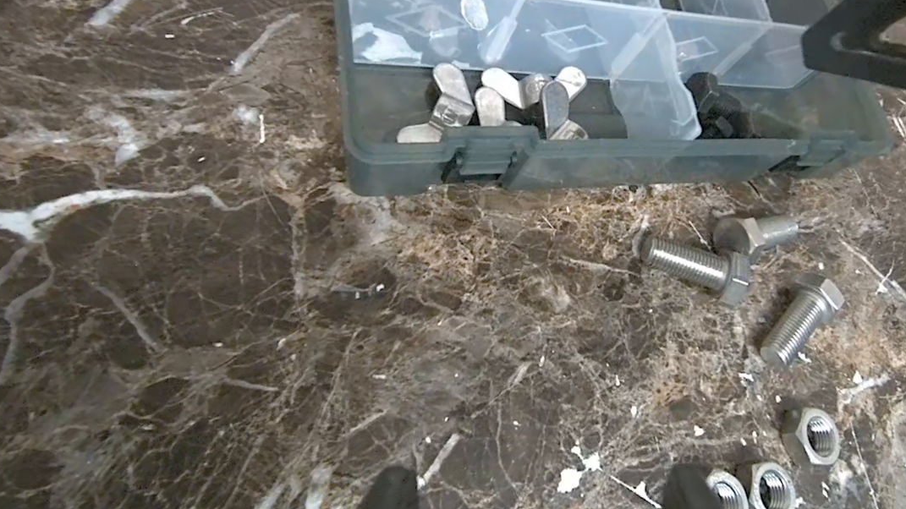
### Sorting the screw @ (817, 300) and the silver nut @ (772, 494) by pixel row counted from the top, smallest first, which ends up first in the list: the screw @ (817, 300) or the silver nut @ (772, 494)?
a. the silver nut
b. the screw
b

### If you stood in front of the camera looking at it, would the silver nut @ (772, 494) be on your right?
a. no
b. yes
a

